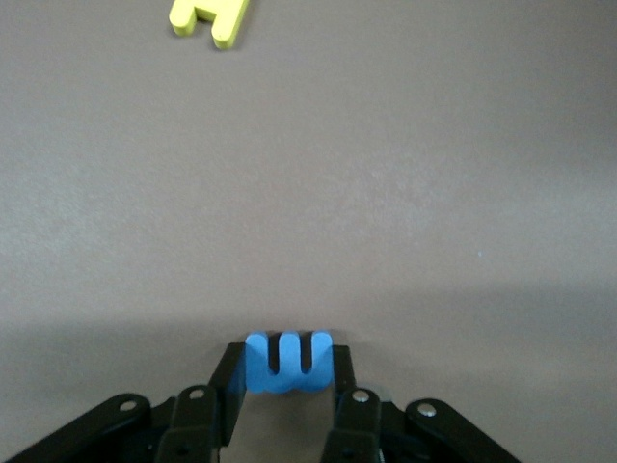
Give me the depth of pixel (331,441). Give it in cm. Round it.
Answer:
9 cm
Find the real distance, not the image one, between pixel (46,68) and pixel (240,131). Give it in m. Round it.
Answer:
0.09 m
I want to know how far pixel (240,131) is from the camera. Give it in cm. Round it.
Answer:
17 cm
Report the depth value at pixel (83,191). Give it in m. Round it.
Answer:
0.17 m
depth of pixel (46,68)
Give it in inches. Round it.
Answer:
7 in
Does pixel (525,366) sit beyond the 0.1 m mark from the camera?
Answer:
yes
